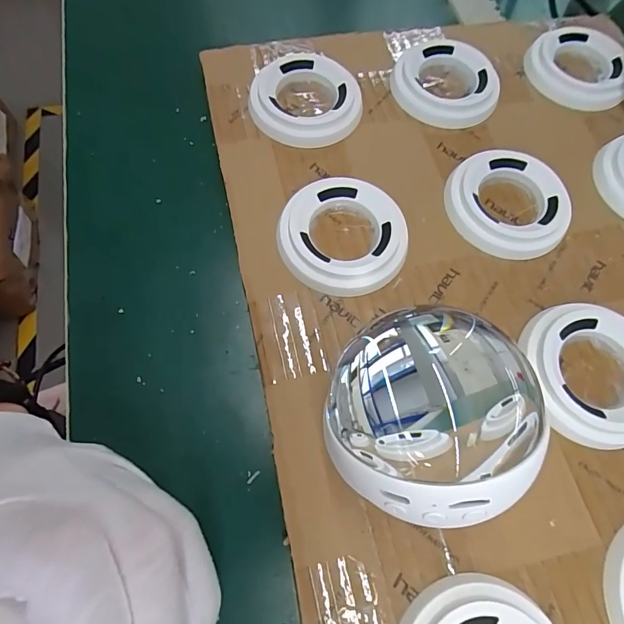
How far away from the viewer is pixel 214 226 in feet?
0.788

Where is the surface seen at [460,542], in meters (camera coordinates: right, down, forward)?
(0.065, 0.101, 0.181)

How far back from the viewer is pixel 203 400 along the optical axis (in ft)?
0.677

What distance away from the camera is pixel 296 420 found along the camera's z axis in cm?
19.6

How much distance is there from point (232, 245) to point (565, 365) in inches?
7.50

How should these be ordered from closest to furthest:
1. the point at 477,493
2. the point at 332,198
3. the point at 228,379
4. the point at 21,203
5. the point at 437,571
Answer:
the point at 477,493 → the point at 437,571 → the point at 228,379 → the point at 332,198 → the point at 21,203

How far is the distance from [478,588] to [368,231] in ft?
0.584

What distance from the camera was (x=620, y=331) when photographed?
0.213 metres

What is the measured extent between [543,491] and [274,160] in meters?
0.226

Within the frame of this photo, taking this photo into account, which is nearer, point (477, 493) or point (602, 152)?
point (477, 493)

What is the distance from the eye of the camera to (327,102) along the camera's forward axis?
0.265 m

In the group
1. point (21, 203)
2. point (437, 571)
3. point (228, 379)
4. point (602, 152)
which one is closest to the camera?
point (437, 571)

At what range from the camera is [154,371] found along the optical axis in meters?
0.209

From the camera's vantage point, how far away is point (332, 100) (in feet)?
0.871

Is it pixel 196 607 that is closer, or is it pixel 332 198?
pixel 196 607

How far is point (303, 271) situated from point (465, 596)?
0.159 m

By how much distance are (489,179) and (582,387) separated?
12.9 cm

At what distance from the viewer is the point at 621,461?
0.198 meters

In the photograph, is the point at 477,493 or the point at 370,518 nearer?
the point at 477,493

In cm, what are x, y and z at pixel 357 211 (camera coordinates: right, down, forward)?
(2.6, -5.9, 23.5)

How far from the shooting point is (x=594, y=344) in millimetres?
214

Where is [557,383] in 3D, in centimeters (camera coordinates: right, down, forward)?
(11.9, 3.4, 20.0)
